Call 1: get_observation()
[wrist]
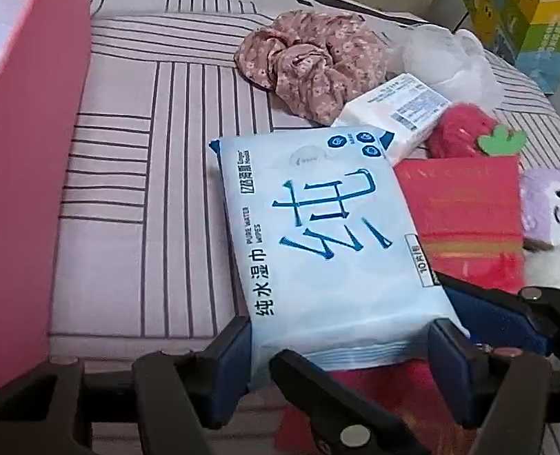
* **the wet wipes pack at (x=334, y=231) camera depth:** 17 centimetres
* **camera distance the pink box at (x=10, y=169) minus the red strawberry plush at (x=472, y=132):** -15 centimetres
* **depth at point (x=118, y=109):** 28 centimetres
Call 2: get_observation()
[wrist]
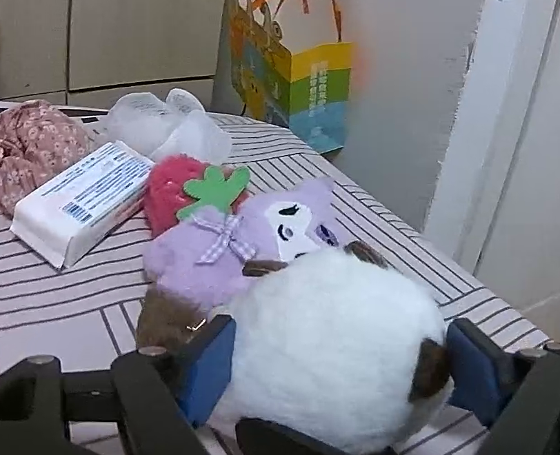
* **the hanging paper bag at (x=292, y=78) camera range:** 69 centimetres
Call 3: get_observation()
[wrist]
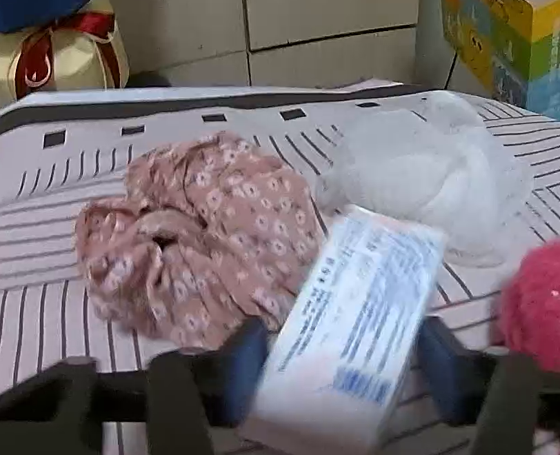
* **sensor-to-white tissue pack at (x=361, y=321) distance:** 14 centimetres
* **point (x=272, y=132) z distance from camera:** 32 centimetres
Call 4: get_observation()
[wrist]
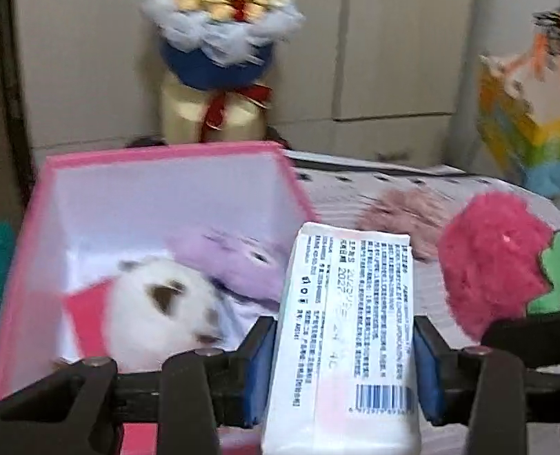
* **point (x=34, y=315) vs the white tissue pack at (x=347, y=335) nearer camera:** the white tissue pack at (x=347, y=335)
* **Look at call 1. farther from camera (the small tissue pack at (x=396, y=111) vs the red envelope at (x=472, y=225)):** the small tissue pack
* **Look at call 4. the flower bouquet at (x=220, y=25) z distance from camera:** 75 centimetres
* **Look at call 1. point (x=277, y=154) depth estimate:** 20 centimetres
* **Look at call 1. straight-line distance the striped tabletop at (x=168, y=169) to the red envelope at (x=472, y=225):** 16 centimetres
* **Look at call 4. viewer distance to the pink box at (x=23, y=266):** 30 centimetres
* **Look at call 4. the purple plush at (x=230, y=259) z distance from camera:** 41 centimetres
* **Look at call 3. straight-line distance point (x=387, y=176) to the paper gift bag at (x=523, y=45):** 43 centimetres
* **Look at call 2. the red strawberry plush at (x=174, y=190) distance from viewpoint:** 27 centimetres
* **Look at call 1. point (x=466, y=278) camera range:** 21 centimetres
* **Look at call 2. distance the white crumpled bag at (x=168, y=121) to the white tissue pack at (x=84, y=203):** 9 centimetres
